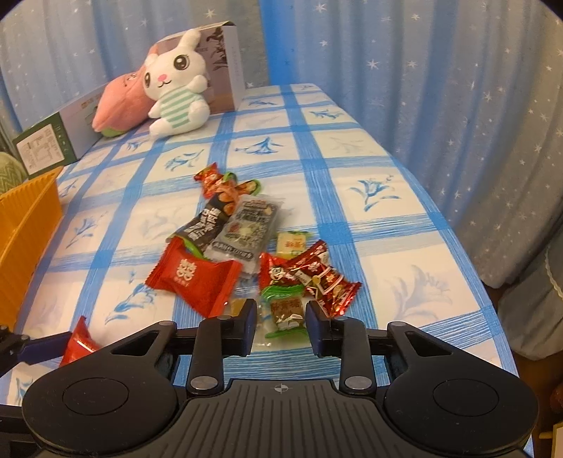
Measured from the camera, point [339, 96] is 59.7cm away.
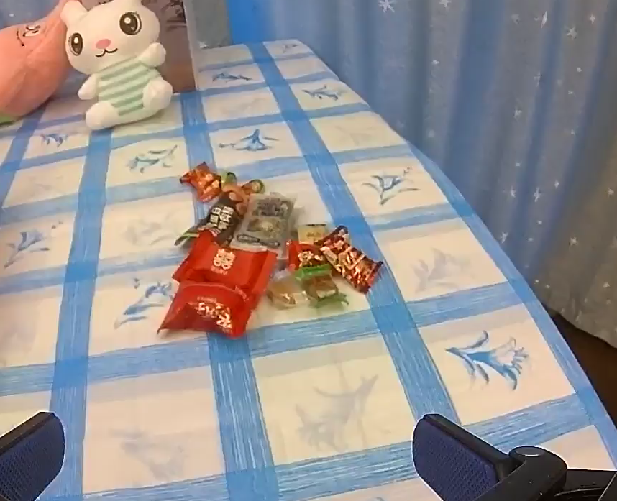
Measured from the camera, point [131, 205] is 50.4cm away.
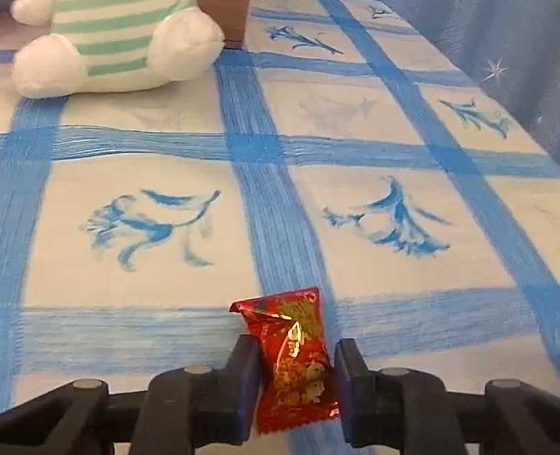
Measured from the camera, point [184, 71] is 25.9cm away.
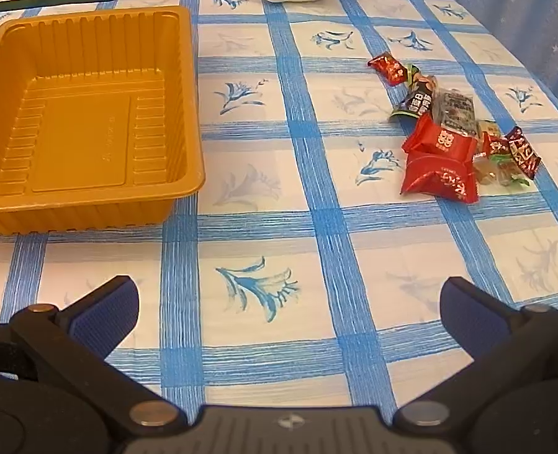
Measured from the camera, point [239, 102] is 45.4cm away.
